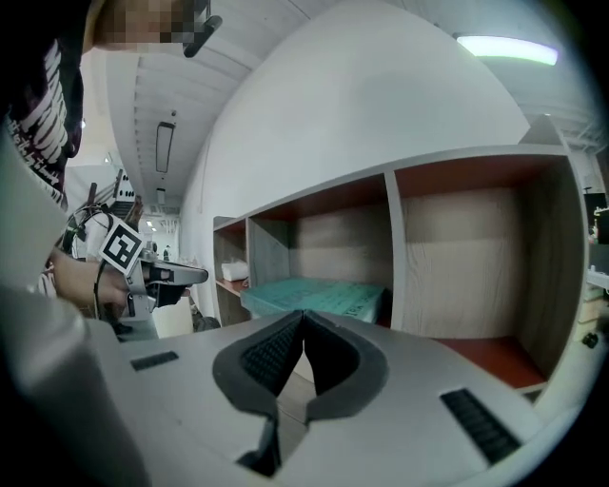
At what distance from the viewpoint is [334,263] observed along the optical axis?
13.04 inches

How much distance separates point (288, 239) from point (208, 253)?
957mm

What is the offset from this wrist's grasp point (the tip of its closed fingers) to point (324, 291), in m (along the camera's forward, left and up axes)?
(0.160, -0.047, -0.044)

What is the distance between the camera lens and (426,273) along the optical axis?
0.207 m

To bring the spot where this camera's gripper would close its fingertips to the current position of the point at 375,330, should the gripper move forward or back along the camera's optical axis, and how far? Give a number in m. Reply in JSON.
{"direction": "back", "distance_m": 0.034}

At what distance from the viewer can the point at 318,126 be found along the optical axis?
357mm

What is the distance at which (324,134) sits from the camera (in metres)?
0.344

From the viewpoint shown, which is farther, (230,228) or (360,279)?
(230,228)

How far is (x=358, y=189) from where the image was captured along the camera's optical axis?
0.199m

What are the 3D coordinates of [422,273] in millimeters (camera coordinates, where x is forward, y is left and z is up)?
(212, -213, -58)

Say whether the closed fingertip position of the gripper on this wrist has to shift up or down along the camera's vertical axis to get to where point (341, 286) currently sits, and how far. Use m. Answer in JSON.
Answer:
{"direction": "down", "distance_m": 0.042}

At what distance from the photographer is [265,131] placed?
0.531 meters

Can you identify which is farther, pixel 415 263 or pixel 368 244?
pixel 368 244

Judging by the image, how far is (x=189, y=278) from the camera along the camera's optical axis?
0.694ft

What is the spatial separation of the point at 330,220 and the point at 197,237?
1.632 metres

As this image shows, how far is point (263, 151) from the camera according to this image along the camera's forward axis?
53.6 centimetres

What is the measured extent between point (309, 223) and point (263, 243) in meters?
0.133

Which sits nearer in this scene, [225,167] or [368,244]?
[368,244]

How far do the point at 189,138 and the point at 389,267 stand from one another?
9.121ft

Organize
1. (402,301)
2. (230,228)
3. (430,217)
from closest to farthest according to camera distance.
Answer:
(402,301) < (430,217) < (230,228)

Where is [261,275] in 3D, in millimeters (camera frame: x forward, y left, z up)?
(350, 108, -86)

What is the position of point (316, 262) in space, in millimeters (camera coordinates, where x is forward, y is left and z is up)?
(365, -32, -56)

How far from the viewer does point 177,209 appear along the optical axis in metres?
3.961

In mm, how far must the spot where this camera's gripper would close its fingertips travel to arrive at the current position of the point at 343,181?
162

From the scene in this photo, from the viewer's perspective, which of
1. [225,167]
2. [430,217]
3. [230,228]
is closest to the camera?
[430,217]

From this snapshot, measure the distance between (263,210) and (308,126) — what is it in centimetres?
32.3

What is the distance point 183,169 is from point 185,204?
0.775 meters
